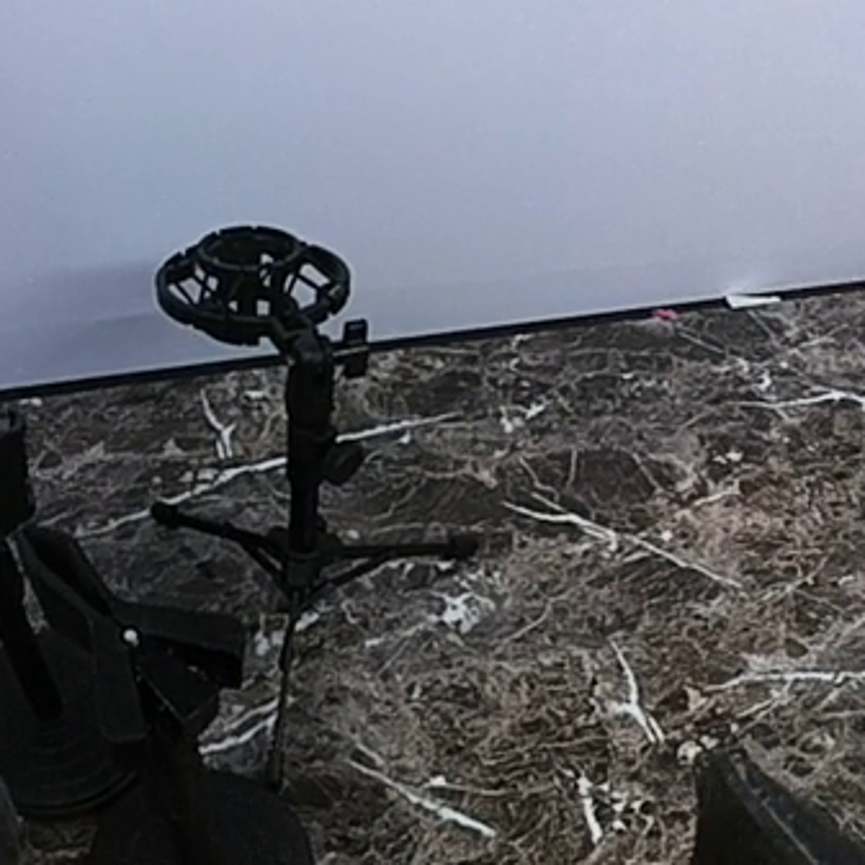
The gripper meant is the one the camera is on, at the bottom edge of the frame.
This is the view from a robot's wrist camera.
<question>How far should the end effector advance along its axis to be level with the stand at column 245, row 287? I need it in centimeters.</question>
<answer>About 33.6 centimeters along the axis.</answer>
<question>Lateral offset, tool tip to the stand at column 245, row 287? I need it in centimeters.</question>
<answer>Best guess: 4.8 centimeters to the left.</answer>
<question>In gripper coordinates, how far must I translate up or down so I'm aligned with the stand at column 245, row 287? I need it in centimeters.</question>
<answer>The gripper should go 5.1 centimeters down.</answer>
